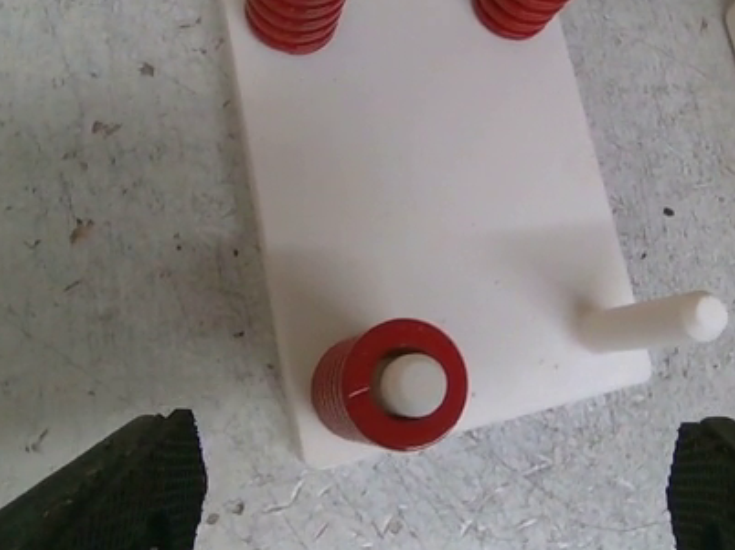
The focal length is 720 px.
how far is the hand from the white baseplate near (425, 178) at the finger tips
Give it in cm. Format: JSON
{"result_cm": 14.5}

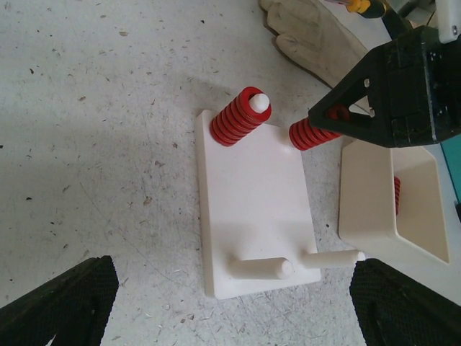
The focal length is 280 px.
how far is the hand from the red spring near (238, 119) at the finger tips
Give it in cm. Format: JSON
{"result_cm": 14.1}

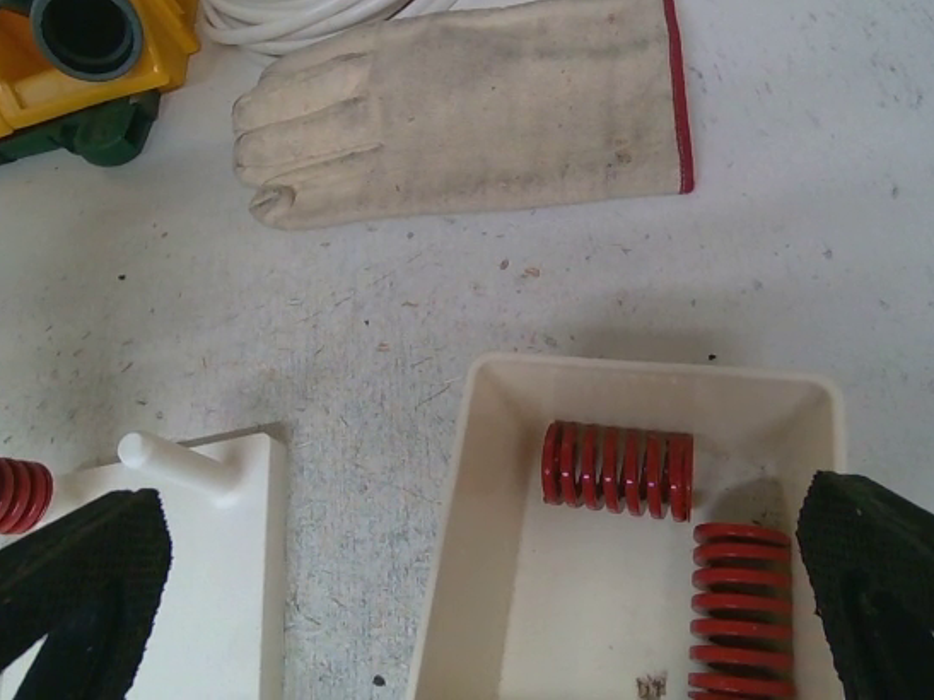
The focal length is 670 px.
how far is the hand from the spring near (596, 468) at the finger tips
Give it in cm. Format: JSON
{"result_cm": 15.1}

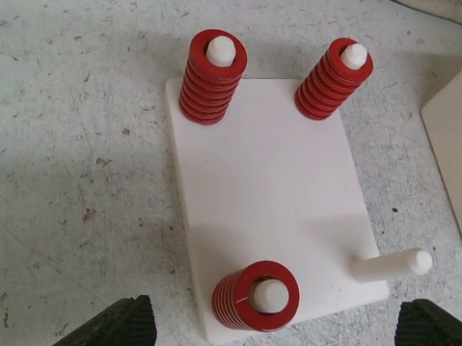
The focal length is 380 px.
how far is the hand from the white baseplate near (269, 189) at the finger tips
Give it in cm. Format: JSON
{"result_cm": 14.4}

